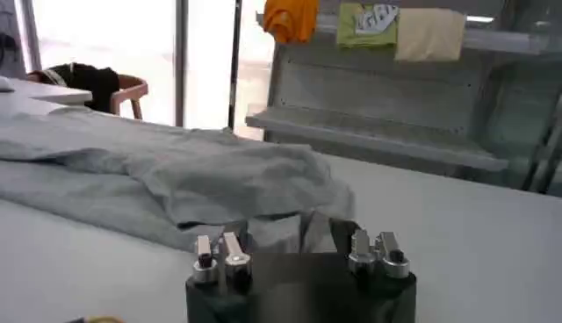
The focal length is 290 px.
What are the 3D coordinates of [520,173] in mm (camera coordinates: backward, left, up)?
(-888, -728, -19)

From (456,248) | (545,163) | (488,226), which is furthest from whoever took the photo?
(545,163)

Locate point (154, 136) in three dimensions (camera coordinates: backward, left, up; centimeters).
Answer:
(-50.7, 22.8, 5.4)

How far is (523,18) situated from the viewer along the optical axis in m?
0.992

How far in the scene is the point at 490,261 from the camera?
263 millimetres

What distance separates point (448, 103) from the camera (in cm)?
125.3

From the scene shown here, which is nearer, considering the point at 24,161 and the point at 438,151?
the point at 24,161

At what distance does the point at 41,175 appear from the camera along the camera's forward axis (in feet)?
1.046

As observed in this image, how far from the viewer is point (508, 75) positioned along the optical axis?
103.4 centimetres

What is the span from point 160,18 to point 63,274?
1951mm

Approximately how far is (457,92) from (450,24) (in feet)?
1.467

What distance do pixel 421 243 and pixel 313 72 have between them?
120.5 cm

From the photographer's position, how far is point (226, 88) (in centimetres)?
174.6

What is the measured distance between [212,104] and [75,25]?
1.135 meters

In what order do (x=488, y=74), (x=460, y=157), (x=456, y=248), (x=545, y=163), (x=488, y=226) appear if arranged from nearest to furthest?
(x=456, y=248) < (x=488, y=226) < (x=545, y=163) < (x=460, y=157) < (x=488, y=74)

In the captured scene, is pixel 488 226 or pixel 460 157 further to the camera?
pixel 460 157

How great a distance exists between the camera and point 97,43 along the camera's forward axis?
1942 millimetres

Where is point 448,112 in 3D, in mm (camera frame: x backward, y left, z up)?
(-1263, -716, 237)

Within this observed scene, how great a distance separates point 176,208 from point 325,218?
145 millimetres

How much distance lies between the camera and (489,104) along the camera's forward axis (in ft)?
3.843

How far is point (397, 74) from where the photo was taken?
1273 mm

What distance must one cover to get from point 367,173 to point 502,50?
760 mm
